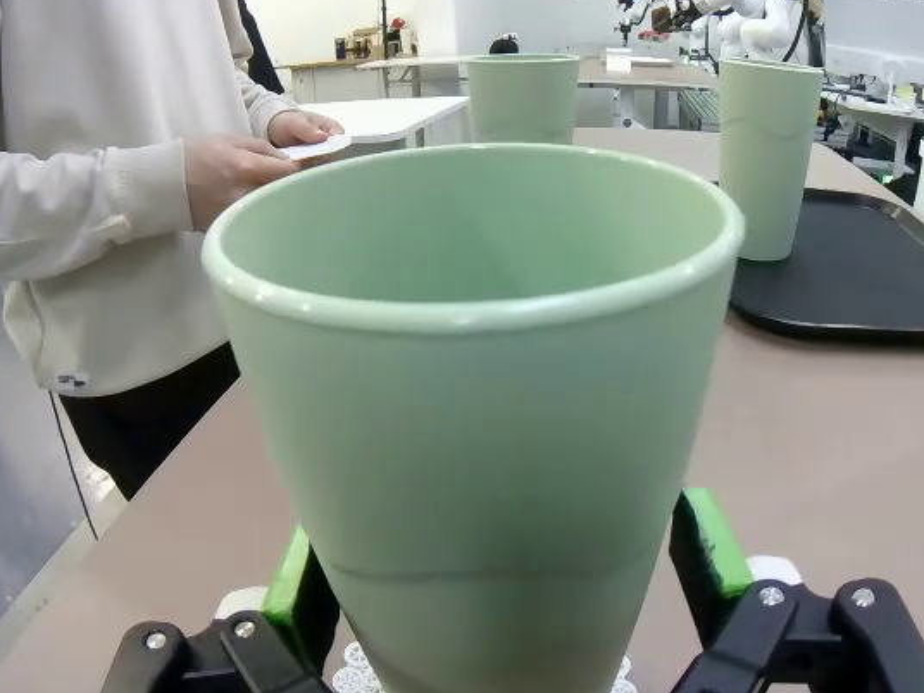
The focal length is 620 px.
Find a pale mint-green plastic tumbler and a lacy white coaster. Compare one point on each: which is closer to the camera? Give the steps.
Pale mint-green plastic tumbler: pixel (523, 92), depth ≈ 42.5 cm
Lacy white coaster: pixel (350, 678), depth ≈ 17.6 cm
Comparison: 17.6 < 42.5
Closer: lacy white coaster
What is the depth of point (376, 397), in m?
0.062
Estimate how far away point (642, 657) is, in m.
0.182
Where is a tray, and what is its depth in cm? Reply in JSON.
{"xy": [867, 276], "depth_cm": 45.2}
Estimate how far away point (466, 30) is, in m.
3.829
